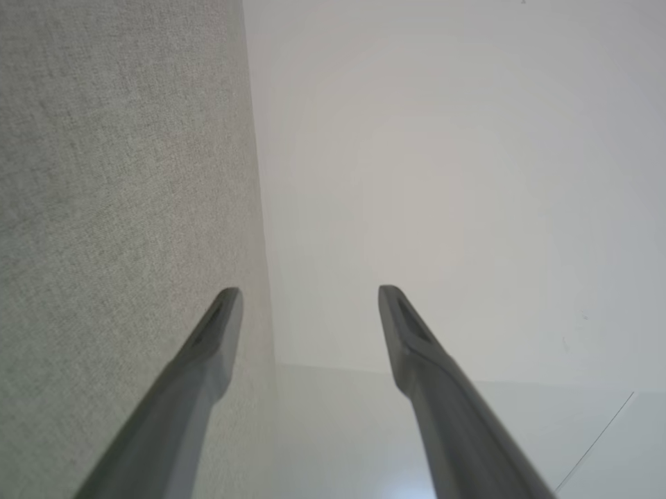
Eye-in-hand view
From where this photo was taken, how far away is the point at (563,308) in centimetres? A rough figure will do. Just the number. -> 68
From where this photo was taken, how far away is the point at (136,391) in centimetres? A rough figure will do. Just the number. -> 18
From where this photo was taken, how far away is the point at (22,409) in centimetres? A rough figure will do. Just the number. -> 12
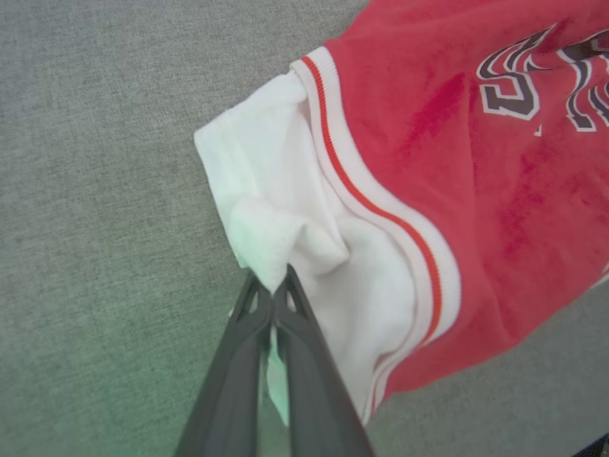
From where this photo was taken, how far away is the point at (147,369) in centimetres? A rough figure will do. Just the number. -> 11
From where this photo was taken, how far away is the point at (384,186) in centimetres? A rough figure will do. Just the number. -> 13
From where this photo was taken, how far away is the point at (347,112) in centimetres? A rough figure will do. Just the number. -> 13
